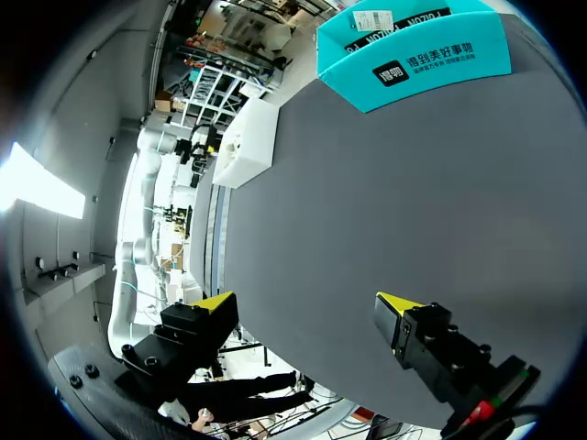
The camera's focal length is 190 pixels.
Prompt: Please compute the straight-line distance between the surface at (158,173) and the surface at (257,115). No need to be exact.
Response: 21 in

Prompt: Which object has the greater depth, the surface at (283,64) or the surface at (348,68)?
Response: the surface at (283,64)

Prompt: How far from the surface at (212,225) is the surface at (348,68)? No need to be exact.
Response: 55 in

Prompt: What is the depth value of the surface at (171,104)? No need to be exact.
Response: 122 in

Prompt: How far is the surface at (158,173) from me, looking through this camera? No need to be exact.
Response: 26 in

